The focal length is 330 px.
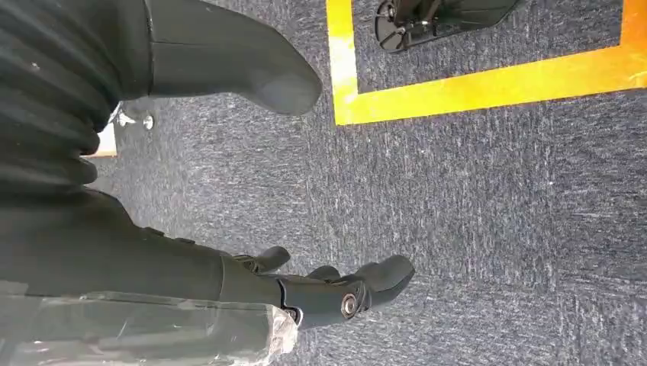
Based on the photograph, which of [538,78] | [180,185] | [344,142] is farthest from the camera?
[180,185]

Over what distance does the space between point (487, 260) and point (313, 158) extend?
402 millimetres

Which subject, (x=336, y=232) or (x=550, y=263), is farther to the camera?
(x=336, y=232)

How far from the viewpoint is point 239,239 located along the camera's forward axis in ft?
3.067

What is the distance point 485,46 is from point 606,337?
48.2 centimetres

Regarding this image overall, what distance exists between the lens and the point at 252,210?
890 millimetres

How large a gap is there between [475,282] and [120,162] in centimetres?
128.8

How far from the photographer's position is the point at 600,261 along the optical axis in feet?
1.578

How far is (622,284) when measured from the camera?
47.2 centimetres

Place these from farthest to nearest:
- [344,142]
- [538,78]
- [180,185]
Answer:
1. [180,185]
2. [344,142]
3. [538,78]

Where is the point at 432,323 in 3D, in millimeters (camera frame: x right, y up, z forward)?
(211, -270, 640)

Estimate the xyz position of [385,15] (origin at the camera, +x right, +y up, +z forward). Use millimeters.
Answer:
(112, 310, 599)

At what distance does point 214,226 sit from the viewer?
0.995 m

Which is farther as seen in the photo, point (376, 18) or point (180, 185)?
point (180, 185)

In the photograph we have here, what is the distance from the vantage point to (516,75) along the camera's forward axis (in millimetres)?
505

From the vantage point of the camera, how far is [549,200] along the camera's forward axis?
0.504m

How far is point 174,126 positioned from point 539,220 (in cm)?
99.7

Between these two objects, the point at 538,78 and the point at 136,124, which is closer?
the point at 538,78

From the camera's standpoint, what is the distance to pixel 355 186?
695 mm

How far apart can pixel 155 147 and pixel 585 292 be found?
1193 millimetres

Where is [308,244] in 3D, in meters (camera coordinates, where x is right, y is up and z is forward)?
(-0.037, -0.141, 0.790)

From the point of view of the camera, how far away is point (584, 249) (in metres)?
0.489

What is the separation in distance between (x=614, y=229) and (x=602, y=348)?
187mm
